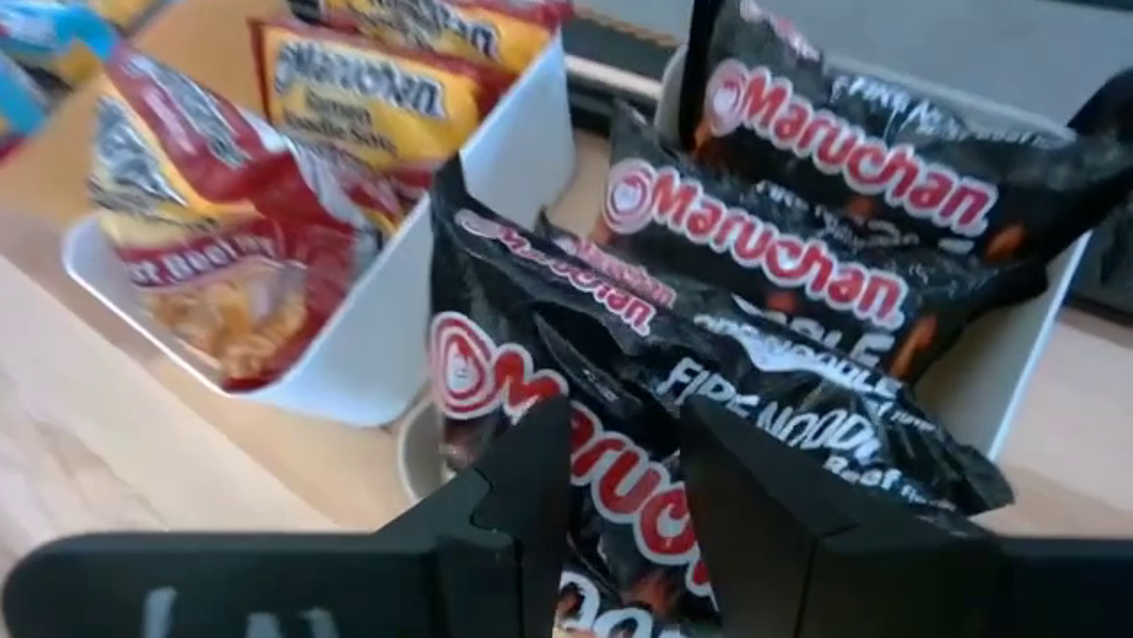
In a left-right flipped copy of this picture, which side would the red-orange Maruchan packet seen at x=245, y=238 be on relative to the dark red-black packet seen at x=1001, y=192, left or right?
right

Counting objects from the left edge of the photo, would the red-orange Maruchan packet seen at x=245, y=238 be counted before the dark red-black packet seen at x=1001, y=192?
yes

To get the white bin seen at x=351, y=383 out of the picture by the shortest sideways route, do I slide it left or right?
left

